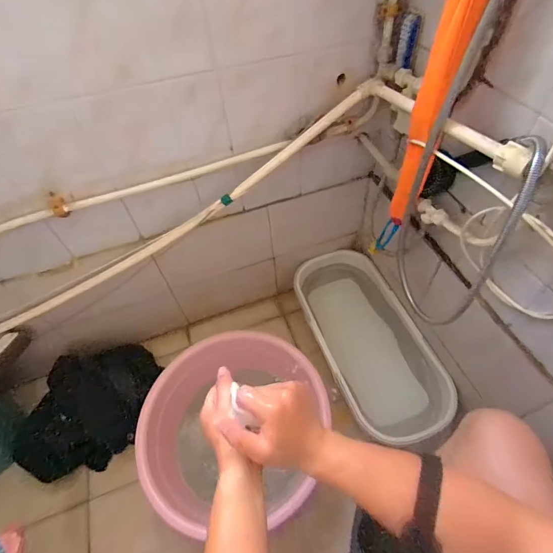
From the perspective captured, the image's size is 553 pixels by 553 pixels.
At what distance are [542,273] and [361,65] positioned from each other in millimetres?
482

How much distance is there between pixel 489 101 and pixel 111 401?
1.067m

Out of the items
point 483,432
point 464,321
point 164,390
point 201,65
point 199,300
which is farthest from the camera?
point 199,300

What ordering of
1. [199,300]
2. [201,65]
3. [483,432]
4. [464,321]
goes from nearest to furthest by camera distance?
[483,432]
[201,65]
[464,321]
[199,300]

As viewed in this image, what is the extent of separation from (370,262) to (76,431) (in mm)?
908

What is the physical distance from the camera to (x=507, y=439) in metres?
0.482

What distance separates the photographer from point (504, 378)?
64.8 cm

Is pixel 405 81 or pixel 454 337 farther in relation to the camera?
pixel 454 337

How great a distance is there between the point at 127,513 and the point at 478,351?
0.869m

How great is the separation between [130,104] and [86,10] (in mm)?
134

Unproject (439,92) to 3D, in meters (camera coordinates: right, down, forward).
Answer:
(0.239, -0.269, 0.480)

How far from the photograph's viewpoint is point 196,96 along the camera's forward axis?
0.602 m

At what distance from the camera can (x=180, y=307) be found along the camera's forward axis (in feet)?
3.445

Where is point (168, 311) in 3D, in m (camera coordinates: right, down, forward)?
(-0.318, 0.102, 1.045)

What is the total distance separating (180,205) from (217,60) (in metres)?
0.304

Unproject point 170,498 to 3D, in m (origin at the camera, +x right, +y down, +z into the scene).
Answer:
(-0.207, 0.436, 0.708)

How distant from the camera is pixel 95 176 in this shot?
2.116ft

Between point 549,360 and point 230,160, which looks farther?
point 230,160

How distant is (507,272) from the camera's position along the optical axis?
0.561 meters

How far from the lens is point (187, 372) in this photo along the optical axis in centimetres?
85.8

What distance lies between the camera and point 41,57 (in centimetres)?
50.2

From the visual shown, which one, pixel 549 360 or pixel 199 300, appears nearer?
pixel 549 360

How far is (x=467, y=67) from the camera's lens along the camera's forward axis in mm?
432
